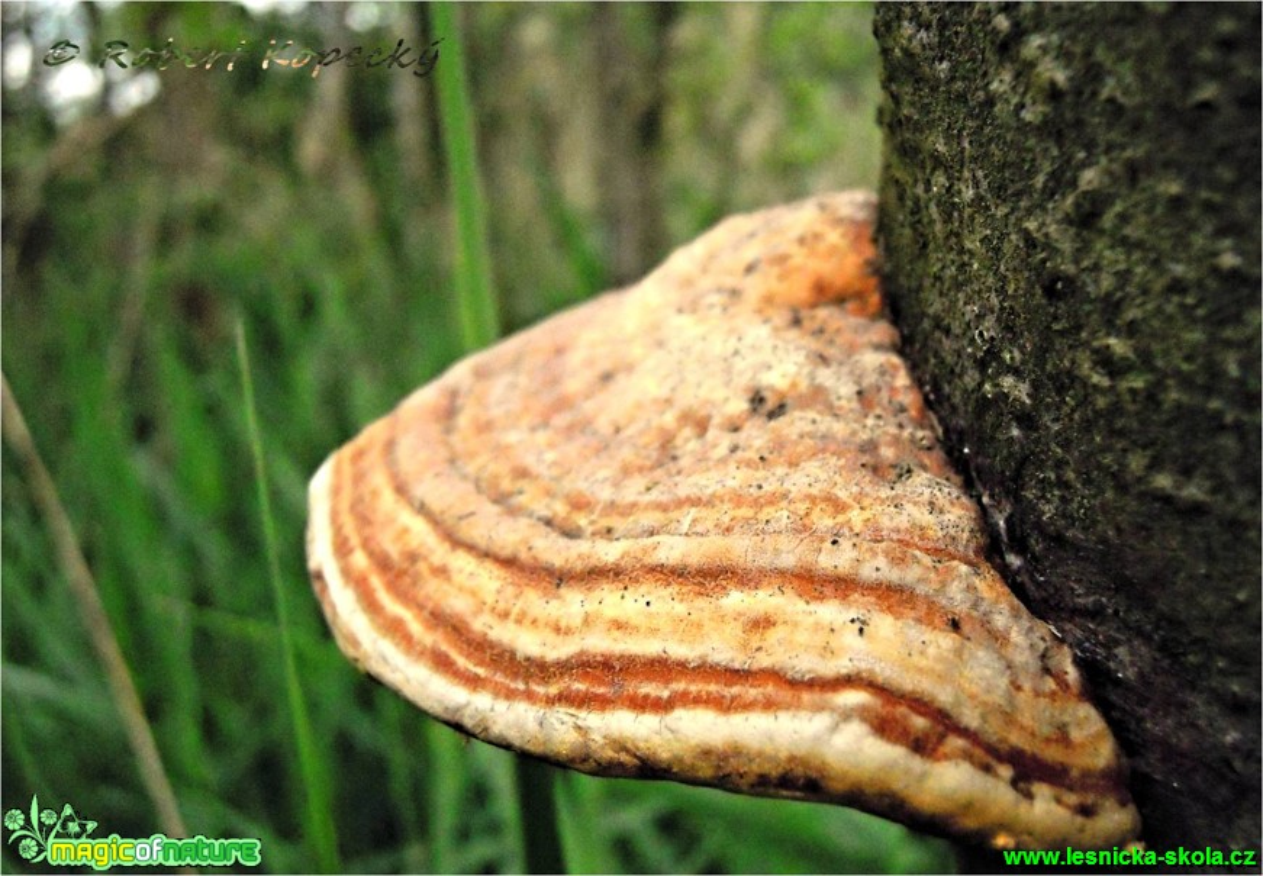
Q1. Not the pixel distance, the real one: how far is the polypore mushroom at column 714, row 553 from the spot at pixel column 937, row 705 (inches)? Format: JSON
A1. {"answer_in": 1.3}

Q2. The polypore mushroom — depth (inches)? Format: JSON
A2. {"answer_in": 6.7}

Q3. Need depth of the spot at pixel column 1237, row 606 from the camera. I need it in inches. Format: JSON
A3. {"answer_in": 6.0}

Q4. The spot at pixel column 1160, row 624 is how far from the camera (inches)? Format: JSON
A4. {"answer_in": 6.2}

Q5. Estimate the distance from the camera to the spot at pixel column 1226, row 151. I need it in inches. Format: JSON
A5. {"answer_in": 5.5}

